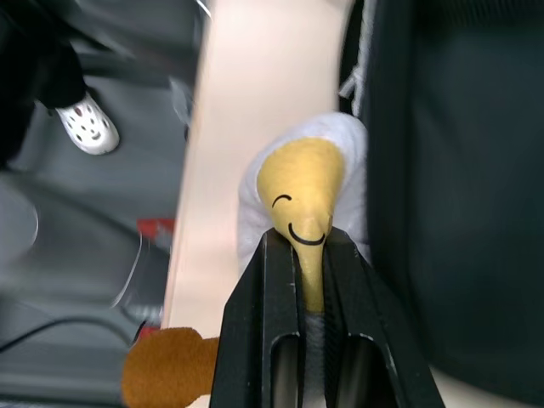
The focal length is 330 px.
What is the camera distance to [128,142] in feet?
2.78

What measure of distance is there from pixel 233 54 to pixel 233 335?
6.78 inches

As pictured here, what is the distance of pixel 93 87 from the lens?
0.87 metres

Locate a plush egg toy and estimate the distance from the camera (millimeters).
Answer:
(306,199), 80 millimeters

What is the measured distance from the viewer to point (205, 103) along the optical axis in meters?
0.19

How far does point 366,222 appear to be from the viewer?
10.6cm

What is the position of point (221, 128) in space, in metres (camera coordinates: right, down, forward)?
(-0.027, -0.040, 0.184)

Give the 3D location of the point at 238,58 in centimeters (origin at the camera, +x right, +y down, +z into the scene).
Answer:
(-1.9, -8.3, 19.3)

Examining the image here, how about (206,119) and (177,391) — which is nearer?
(177,391)

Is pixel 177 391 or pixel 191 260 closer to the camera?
pixel 177 391

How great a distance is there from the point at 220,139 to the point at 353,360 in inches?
5.60

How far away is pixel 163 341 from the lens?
7.9cm

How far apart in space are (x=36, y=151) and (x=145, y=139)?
269 millimetres

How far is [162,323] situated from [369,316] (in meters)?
0.13

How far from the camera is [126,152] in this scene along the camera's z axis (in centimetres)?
84.2

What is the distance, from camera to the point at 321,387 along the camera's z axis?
2.91 inches

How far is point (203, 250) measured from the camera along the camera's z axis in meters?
0.17

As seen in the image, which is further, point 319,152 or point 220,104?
point 220,104
